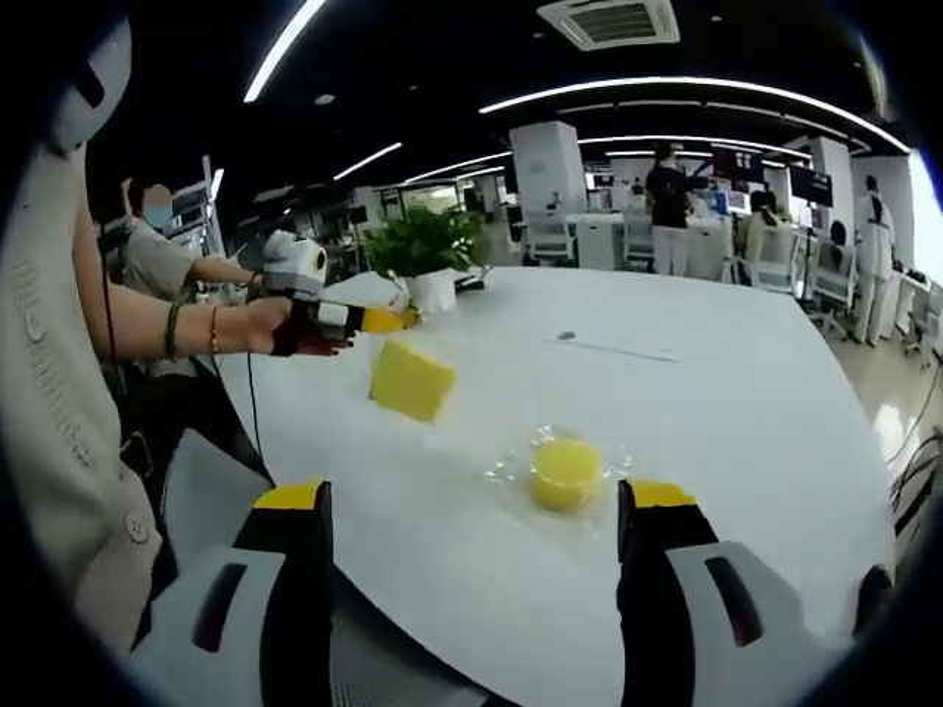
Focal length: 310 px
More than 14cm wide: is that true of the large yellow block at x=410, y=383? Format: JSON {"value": false}
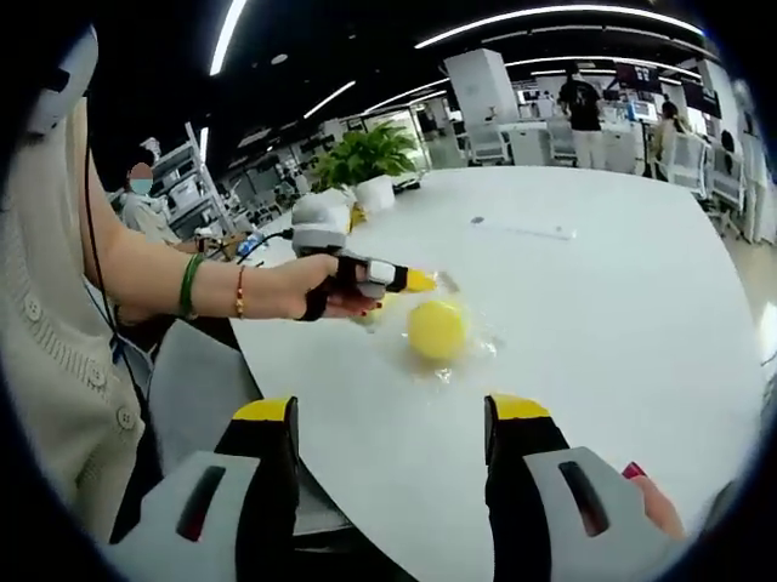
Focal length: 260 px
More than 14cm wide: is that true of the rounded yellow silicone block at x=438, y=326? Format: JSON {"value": false}
